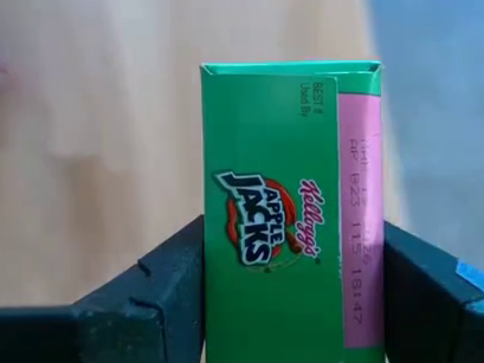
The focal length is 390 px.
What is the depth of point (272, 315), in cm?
8.1
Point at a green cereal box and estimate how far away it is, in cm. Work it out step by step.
Pixel: (291, 111)
Edge pixels: (204, 220), (381, 218)
Apparent span = sqrt((381 - 204)^2 + (220 - 218)^2) = 177 px
Physical span: about 3.8 cm
Distance from the camera = focal length * physical span / apparent span = 390 * 3.8 / 177 = 8.4 cm
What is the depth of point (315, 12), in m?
0.39
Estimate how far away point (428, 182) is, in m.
1.50
